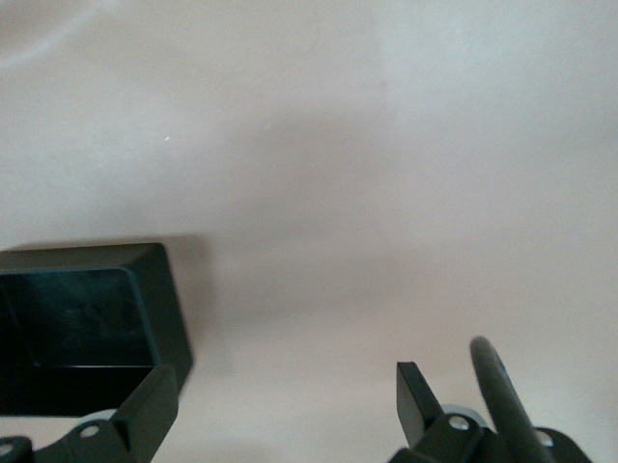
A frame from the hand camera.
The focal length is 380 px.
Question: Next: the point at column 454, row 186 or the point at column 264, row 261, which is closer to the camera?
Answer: The point at column 454, row 186

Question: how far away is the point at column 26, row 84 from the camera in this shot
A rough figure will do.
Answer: Approx. 0.49 m

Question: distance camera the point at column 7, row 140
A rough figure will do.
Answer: Approx. 0.52 m

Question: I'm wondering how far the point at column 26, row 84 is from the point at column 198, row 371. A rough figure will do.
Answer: Approx. 0.49 m

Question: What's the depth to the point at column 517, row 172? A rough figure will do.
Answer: Approx. 0.45 m

